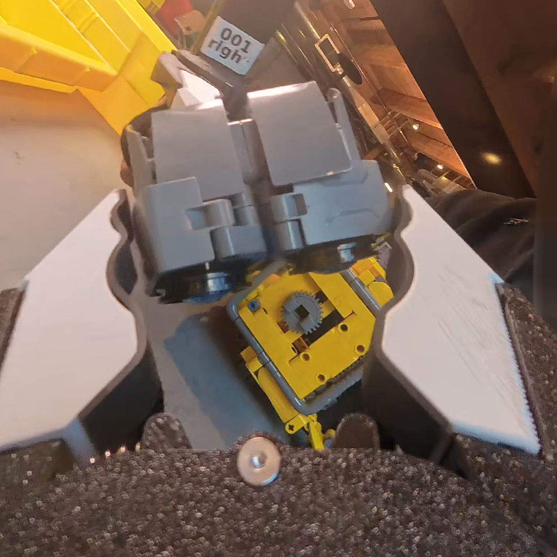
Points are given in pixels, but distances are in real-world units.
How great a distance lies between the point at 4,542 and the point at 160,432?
21 millimetres

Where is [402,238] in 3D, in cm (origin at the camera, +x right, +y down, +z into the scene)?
(3.4, -1.2, 10.3)

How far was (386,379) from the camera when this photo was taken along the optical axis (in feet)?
0.245

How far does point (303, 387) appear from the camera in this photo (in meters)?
0.262

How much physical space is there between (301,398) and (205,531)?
0.719 ft

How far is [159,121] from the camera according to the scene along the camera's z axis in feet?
0.372

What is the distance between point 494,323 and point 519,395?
0.055 ft

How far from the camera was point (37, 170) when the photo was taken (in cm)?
24.5

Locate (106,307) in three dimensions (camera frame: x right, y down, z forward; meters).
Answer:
(-0.037, 0.006, 0.082)

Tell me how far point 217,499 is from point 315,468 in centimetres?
1.4

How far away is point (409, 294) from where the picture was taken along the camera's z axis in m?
0.088

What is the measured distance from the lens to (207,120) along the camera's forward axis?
114 mm

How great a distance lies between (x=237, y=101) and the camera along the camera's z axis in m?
0.237

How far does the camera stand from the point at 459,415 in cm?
6.7

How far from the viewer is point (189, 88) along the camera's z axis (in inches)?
7.14

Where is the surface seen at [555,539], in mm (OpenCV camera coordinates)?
(36, 33, 55)
